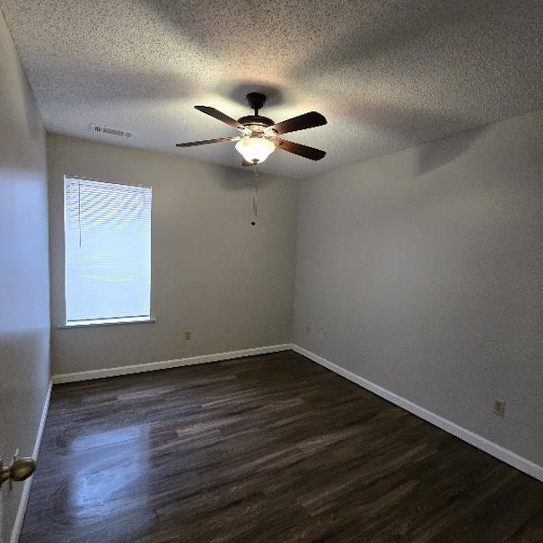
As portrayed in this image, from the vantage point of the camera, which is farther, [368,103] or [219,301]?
[219,301]

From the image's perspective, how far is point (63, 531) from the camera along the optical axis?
1.62 m

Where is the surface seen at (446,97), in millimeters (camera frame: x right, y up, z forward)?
(1143, 1135, 2062)

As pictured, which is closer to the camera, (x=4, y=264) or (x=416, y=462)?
(x=4, y=264)

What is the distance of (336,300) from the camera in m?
3.92

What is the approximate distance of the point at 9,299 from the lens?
1.48 m

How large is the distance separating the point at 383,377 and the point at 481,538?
1646 mm

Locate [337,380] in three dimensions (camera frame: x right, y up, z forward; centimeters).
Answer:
(76, -127, 364)

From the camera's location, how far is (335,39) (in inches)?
61.7

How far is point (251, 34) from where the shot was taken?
156cm

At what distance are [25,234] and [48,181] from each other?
1499 millimetres

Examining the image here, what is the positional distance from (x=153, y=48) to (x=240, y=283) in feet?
9.35

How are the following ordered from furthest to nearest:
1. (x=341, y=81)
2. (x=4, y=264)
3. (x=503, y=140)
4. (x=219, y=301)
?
(x=219, y=301) > (x=503, y=140) > (x=341, y=81) > (x=4, y=264)

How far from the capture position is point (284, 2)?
1.35 m

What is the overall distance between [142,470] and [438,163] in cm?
332

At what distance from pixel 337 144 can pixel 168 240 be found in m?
2.12

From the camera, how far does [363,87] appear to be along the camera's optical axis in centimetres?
202

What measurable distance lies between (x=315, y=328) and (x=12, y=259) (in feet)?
11.1

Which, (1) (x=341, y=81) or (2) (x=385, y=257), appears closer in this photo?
(1) (x=341, y=81)

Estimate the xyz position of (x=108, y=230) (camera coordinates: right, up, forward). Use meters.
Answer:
(-1.74, 0.44, 3.39)

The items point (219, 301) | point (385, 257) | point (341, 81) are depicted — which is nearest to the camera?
point (341, 81)

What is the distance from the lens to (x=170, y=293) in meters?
3.76

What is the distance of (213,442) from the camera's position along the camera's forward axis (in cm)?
242
